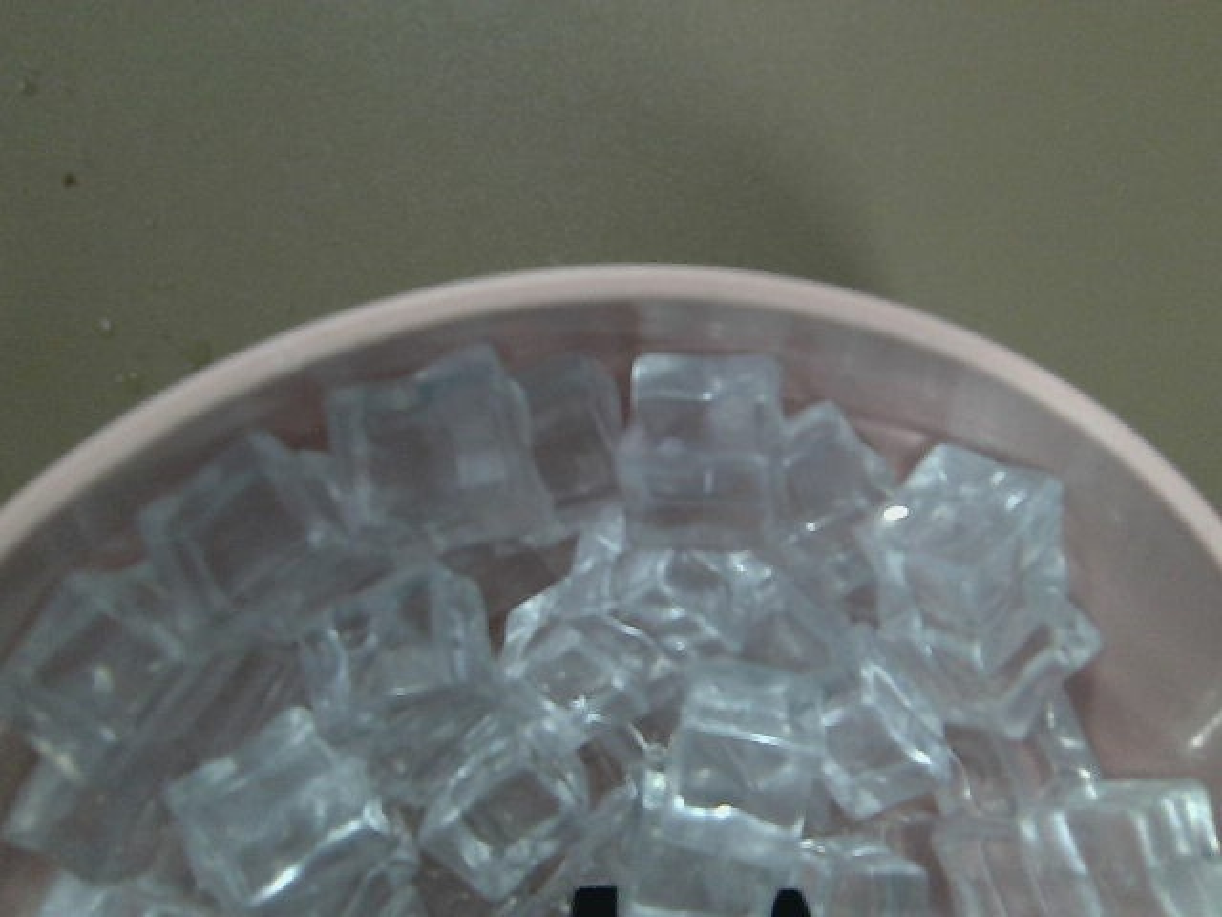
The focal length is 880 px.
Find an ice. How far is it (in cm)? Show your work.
Pixel: (697, 457)
Opposite edges: (697, 546), (701, 355)
Apparent size = sqrt((701 - 697)**2 + (546 - 355)**2) = 191 px
Actual size ~ 3.0 cm
Depth = focal length * actual size / apparent size = 880 * 3.0 / 191 = 13.8 cm
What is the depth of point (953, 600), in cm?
13.4
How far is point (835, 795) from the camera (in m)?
0.148
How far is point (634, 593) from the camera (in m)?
0.140
